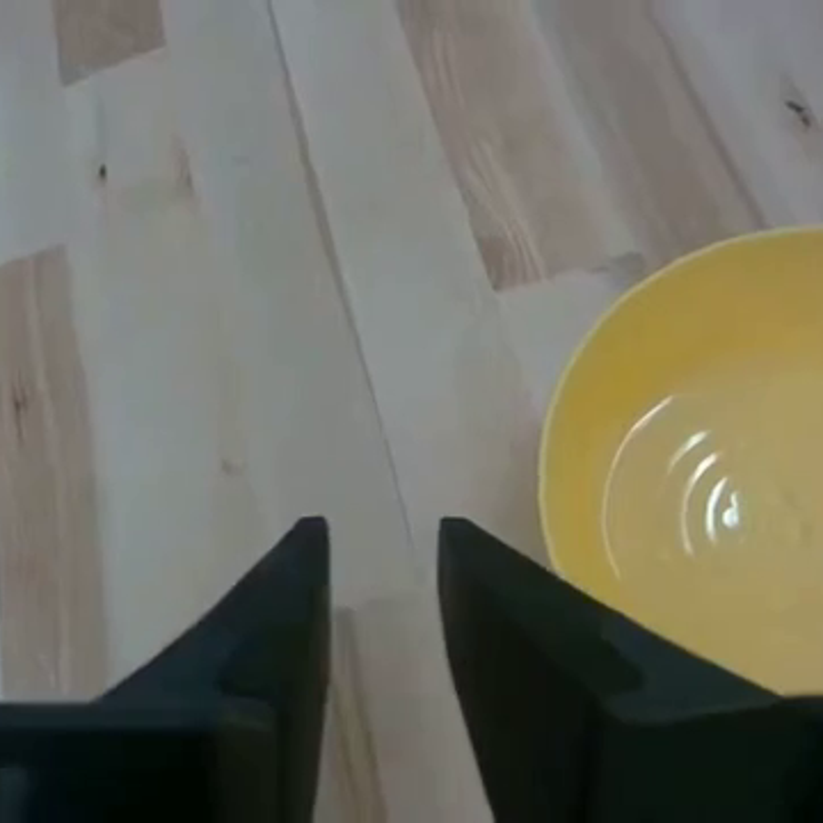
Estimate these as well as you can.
How far left or right of the fingertips is the yellow bowl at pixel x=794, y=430? I need it in centimetres.
Right by 11.4 cm
